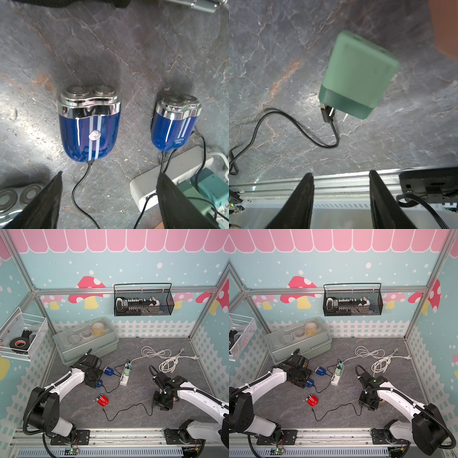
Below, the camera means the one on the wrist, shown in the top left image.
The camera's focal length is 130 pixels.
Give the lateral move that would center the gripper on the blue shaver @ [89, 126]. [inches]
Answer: left 0.6 inches
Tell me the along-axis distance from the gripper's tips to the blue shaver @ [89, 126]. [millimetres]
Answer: 26 millimetres
